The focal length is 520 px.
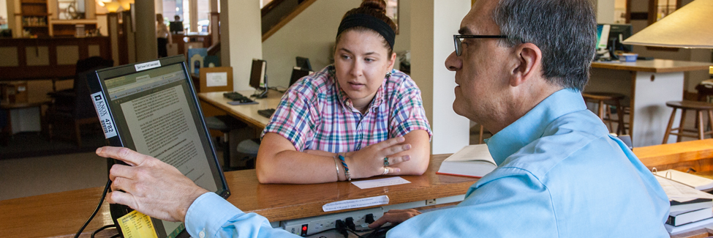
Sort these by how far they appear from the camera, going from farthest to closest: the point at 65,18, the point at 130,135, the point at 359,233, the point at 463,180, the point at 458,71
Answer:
the point at 65,18 > the point at 463,180 > the point at 359,233 > the point at 458,71 > the point at 130,135

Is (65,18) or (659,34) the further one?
(65,18)

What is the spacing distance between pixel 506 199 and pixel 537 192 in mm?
44

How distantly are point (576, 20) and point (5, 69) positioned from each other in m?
11.4

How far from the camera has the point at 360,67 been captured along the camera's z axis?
1676 mm

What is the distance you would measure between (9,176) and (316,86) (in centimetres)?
436

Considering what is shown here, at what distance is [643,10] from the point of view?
909 centimetres

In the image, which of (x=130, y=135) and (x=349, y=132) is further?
(x=349, y=132)

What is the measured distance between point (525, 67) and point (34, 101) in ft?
22.2

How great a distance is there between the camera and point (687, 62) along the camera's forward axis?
5.62m

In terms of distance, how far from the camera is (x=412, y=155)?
159 cm

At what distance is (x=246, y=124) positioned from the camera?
4551 mm

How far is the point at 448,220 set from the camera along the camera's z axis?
767 mm

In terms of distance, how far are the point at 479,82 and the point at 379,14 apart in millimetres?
846

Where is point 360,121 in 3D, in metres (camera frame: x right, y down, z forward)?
(0.01, 0.01, 1.75)

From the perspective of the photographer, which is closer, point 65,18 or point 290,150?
point 290,150

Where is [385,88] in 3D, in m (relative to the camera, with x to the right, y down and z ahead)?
(0.10, -0.11, 1.79)

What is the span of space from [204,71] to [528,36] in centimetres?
467

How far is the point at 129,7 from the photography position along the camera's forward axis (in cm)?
1116

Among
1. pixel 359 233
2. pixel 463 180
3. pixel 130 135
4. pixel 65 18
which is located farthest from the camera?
pixel 65 18

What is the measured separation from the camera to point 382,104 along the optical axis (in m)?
1.76

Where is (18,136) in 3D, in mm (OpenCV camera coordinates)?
(-4260, 221, 6555)

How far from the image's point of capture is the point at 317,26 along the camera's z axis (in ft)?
25.2
